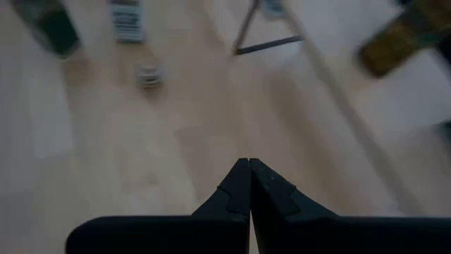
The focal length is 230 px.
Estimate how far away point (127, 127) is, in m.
0.32
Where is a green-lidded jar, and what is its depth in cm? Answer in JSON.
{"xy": [418, 29], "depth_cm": 21.2}
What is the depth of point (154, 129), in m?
0.33
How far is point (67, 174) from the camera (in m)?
0.28
